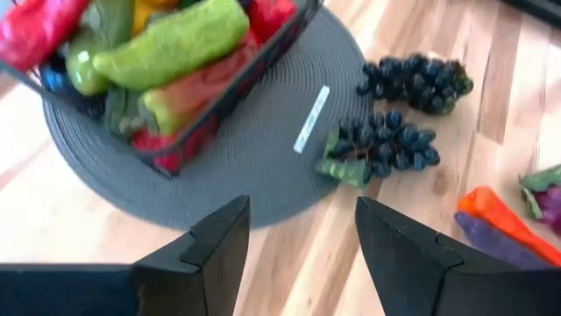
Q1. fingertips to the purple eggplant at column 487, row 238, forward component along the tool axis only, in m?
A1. 0.151m

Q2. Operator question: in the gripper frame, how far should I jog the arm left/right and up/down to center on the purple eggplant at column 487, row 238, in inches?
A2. Right by 8.0in / down by 4.7in

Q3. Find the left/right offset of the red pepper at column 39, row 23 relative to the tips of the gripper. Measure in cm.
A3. Left by 19.9cm

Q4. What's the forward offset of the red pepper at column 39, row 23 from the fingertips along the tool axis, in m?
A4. 0.145m

